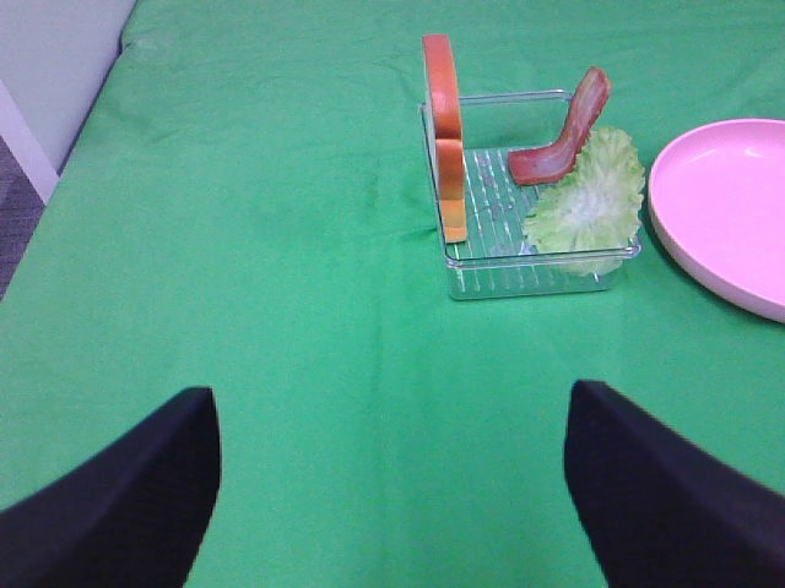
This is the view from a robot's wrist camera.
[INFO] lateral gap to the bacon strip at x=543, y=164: 5.6 inches right
